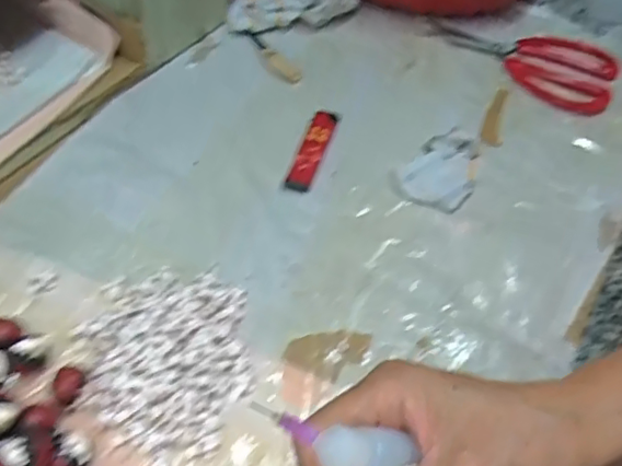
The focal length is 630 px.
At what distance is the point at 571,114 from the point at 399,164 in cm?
17.0

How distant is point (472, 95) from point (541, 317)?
8.30 inches

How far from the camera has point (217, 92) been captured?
506 mm

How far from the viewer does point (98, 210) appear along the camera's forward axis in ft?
1.350

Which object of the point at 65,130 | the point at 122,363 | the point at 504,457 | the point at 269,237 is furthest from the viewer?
the point at 65,130

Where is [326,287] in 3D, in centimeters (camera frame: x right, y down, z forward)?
(0.9, 3.2, 37.8)

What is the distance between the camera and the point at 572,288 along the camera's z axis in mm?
402

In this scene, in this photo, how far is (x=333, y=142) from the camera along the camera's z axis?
1.471 feet

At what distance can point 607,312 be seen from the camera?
392mm

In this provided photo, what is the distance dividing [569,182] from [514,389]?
253mm

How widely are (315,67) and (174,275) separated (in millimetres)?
234

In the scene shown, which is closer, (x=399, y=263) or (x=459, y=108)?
(x=399, y=263)

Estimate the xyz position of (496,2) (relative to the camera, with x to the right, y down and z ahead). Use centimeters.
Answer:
(17.9, -22.2, 61.1)

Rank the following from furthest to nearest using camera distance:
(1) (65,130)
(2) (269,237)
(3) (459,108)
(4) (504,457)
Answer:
1. (3) (459,108)
2. (1) (65,130)
3. (2) (269,237)
4. (4) (504,457)

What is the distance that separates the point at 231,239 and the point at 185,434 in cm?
12.8

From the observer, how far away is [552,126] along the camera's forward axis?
1.631ft

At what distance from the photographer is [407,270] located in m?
0.390

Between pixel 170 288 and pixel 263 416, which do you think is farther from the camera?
pixel 170 288

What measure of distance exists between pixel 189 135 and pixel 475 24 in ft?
0.953

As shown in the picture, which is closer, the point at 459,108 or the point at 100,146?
the point at 100,146

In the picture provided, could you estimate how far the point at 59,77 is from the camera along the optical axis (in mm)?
453

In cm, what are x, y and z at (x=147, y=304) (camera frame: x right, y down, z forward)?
(-9.0, 3.9, 34.8)

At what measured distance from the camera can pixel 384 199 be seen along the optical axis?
42.5cm
